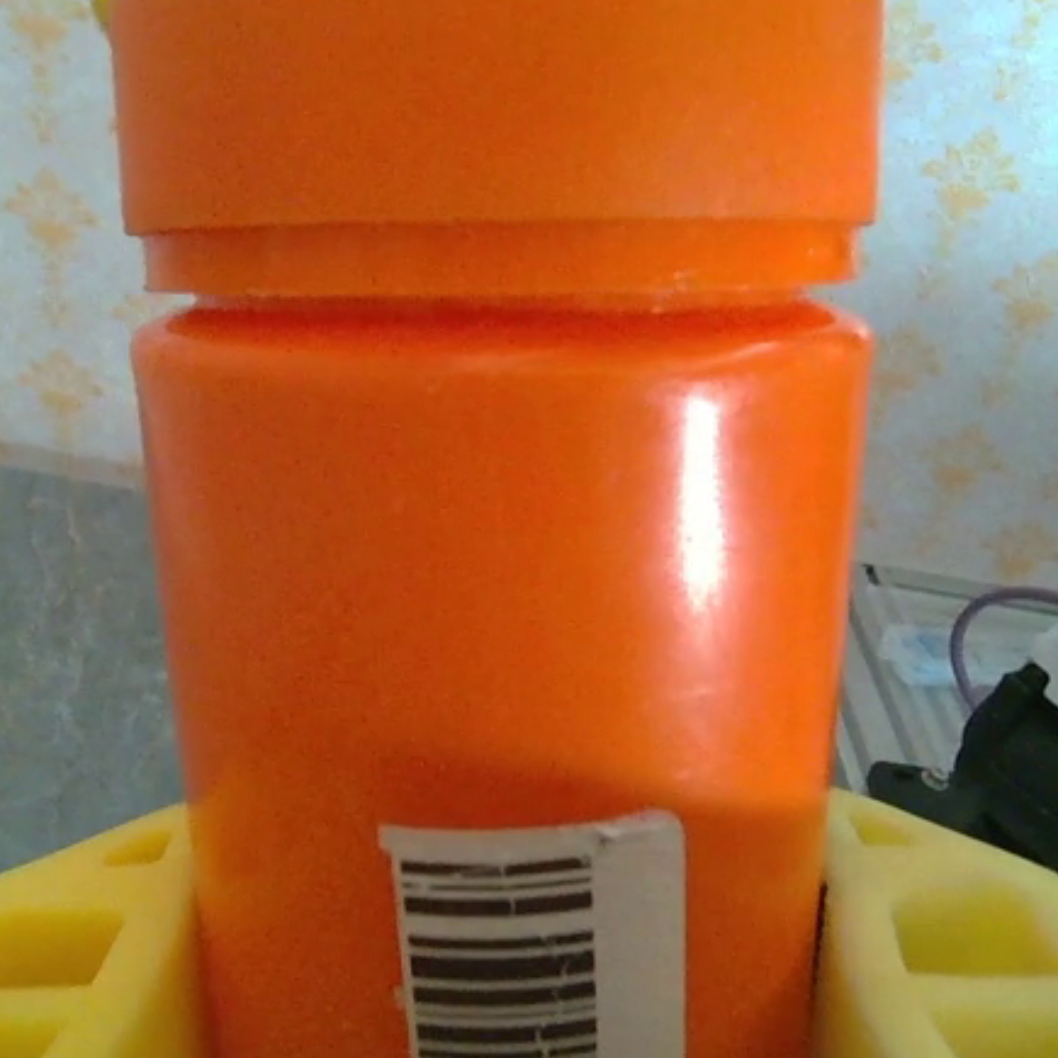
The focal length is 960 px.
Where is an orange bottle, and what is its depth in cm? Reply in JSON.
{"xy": [499, 183], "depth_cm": 4.8}
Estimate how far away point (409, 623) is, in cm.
5.3
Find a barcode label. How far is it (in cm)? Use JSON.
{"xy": [543, 937], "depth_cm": 5.8}
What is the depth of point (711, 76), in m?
0.05
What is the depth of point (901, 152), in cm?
57.3
